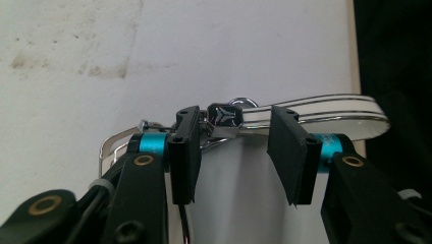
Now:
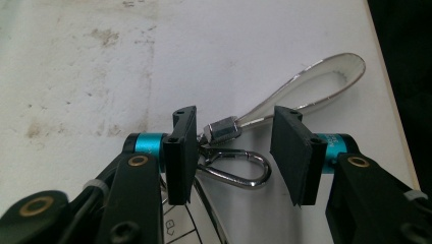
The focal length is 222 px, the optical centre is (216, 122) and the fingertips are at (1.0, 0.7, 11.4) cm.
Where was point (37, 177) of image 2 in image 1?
[17, 103]
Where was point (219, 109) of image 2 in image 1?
[196, 64]
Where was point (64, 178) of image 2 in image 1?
[43, 107]
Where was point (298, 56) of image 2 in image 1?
[277, 28]
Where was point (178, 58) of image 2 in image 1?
[165, 14]
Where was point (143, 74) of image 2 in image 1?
[129, 25]
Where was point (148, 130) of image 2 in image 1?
[127, 75]
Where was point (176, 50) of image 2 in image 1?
[164, 7]
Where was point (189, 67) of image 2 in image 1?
[173, 24]
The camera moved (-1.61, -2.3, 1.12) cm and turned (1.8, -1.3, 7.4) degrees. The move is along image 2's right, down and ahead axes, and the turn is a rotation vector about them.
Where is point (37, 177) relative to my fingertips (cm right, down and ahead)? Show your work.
Same point in image 1: (17, 103)
Lens distortion: small
Corrected for the turn = (17, 103) rotated by (-1.8, 1.3, -7.4) degrees = (26, 135)
Parallax in y = 135 - 177 = -42 px
Pixels from centre = 135 - 122 = 13 px
Depth = (focal length * move down - pixels from centre * move ahead) / parallax = (222 * (-2.3) - 13 * 1.12) / (-42) = (-510.6 - 14.56) / (-42) = -525.16 / (-42) = 12.5 cm
Right of the camera ≈ -10.2 cm
Down from the camera ≈ 3.2 cm
From the fingertips = (right, down, depth) - fingertips = (-10.2, 3.2, 12.5) - (1.0, 0.7, 11.4) = (-11.2, 2.5, 1.1) cm
Between the fingers? no
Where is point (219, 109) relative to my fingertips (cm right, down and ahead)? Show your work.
Same point in image 1: (196, 64)
Lens distortion: small
Corrected for the turn = (196, 64) rotated by (-1.8, 1.3, -7.4) degrees = (194, 74)
Parallax in y = 74 - 109 = -35 px
Pixels from centre = 74 - 122 = -48 px
Depth = (focal length * move down - pixels from centre * move ahead) / parallax = (222 * (-2.3) - (-48) * 1.12) / (-35) = (-510.6 - (-53.76)) / (-35) = -456.84 / (-35) = 13.1 cm
Right of the camera = (x - centre x) * depth / focal length = (219 - 216) * 13.1 / 222 = 0.2 cm
Down from the camera = (y - centre y) * depth / focal length = (109 - 122) * 13.1 / 222 = -0.8 cm
From the fingertips = (right, down, depth) - fingertips = (0.2, -0.8, 13.1) - (1.0, 0.7, 11.4) = (-0.8, -1.5, 1.7) cm
Between the fingers? no
